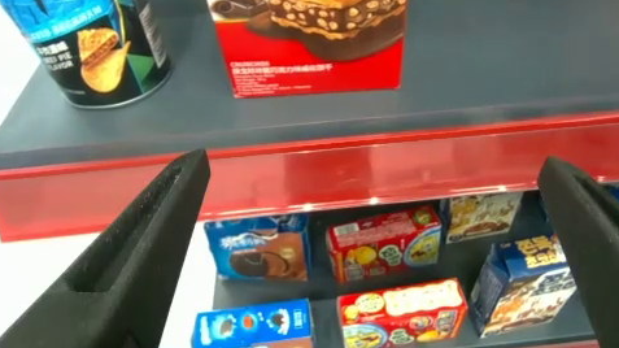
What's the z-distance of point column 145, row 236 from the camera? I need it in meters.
0.094
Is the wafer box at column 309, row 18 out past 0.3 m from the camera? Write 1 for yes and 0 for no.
0
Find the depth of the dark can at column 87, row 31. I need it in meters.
0.219
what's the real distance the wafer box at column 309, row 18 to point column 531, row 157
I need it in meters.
0.140
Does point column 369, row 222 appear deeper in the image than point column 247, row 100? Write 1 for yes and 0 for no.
1
